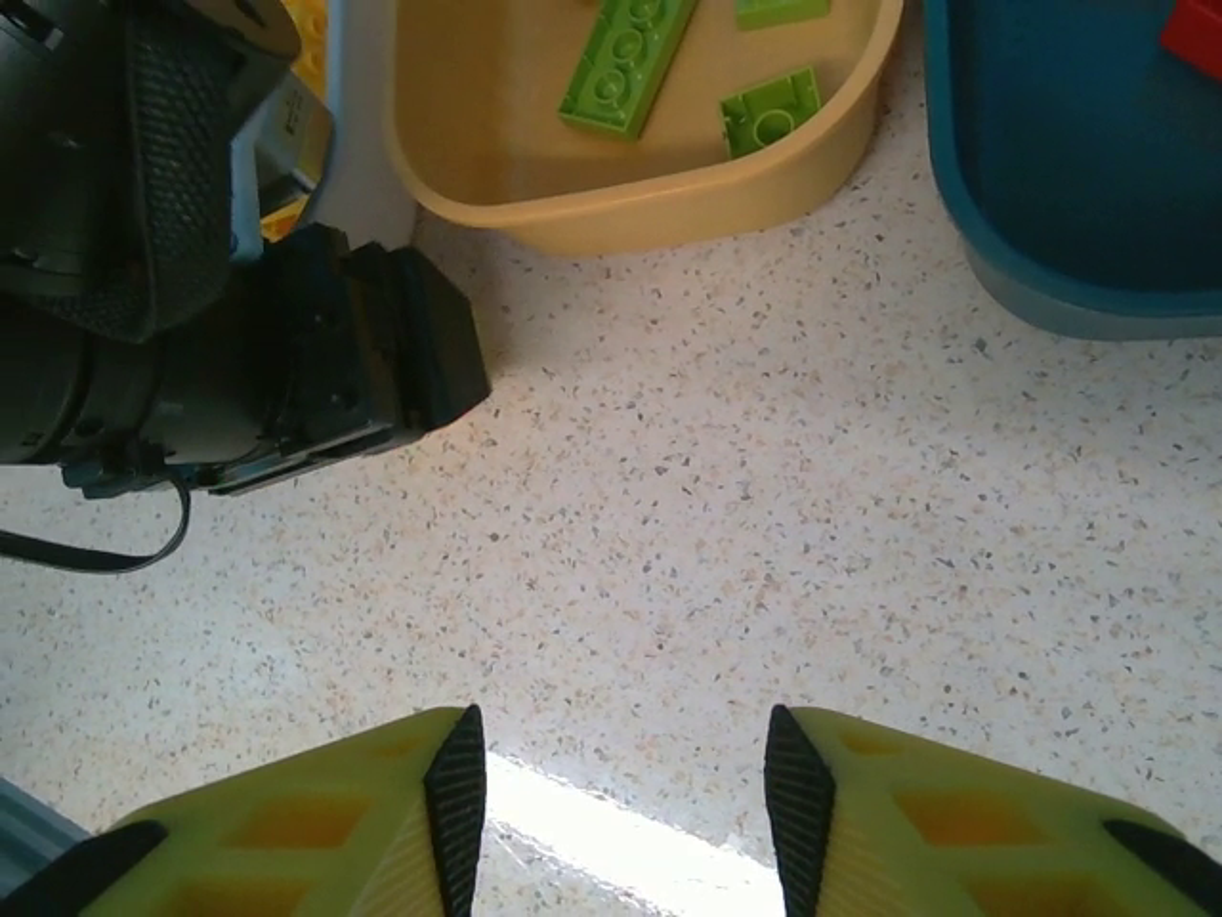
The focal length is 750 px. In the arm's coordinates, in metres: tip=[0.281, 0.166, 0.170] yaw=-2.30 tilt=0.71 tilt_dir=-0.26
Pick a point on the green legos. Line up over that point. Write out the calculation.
Green legos: pixel (629, 58)
Going straight down, the gripper lands at: (802, 647)
Error right in the picture ≈ -0.048 m
Error up in the picture ≈ 0.210 m
Picture right, in the arm's axes = (cos(yaw), sin(yaw)) = (cos(-2.30), sin(-2.30)) = (-0.666, -0.746)
Picture up, in the arm's axes = (-sin(yaw), cos(yaw)) = (0.746, -0.666)
Move = error right × picture right + error up × picture up = -0.048 × (-0.666, -0.746) + 0.210 × (0.746, -0.666) = (0.189, -0.104) m
Target = tip + move = (0.281, 0.166) + (0.189, -0.104) = (0.470, 0.062) m
Length of the move = √(0.189² + (-0.104)²) = 0.216 m
Lined up before the move (within 0.02 m)? 0.216 ≥ 0.02, so no
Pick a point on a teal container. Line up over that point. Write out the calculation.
Teal container: pixel (1070, 213)
Going straight down, the gripper lands at: (802, 647)
Error right in the picture ≈ 0.087 m
Error up in the picture ≈ 0.130 m
Picture right, in the arm's axes = (cos(yaw), sin(yaw)) = (cos(-2.30), sin(-2.30)) = (-0.666, -0.746)
Picture up, in the arm's axes = (-sin(yaw), cos(yaw)) = (0.746, -0.666)
Move = error right × picture right + error up × picture up = 0.087 × (-0.666, -0.746) + 0.130 × (0.746, -0.666) = (0.039, -0.151) m
Target = tip + move = (0.281, 0.166) + (0.039, -0.151) = (0.320, 0.015) m
Length of the move = √(0.039² + (-0.151)²) = 0.156 m
Lined up before the move (within 0.02 m)? 0.156 ≥ 0.02, so no
